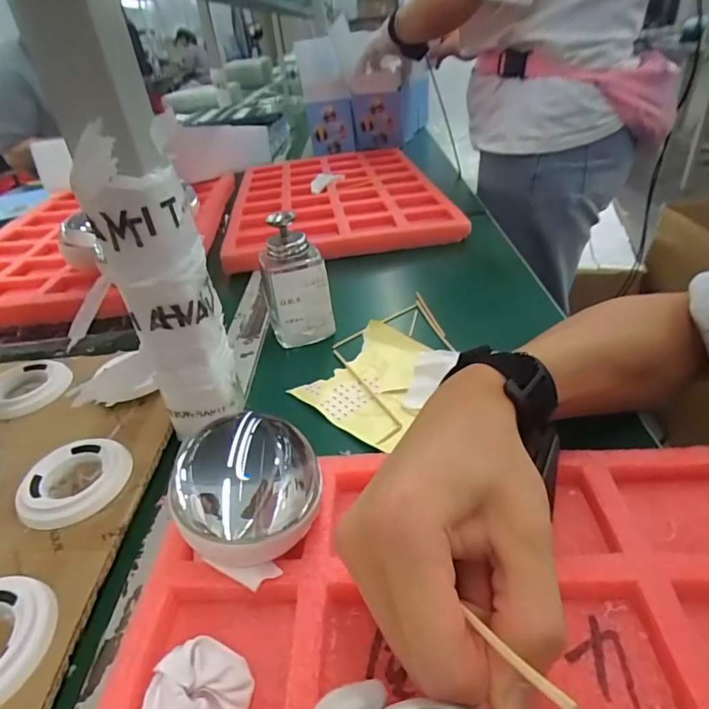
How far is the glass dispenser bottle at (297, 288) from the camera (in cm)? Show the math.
Edges: (280, 210), (309, 345)
Real size ≈ 12.9 cm
Apparent size = √((309 - 280)² + (345 - 210)²) = 138 px
Focal length ≈ 470 px
Distance = focal length · real size / apparent size = 470 · 12.9 / 138 = 43.9 cm
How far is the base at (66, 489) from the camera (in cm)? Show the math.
Edges: (16, 512), (131, 454)
Real size ≈ 8.8 cm
Apparent size = √((131 - 16)² + (512 - 454)²) = 129 px
Distance = focal length · real size / apparent size = 470 · 8.8 / 129 = 32.1 cm
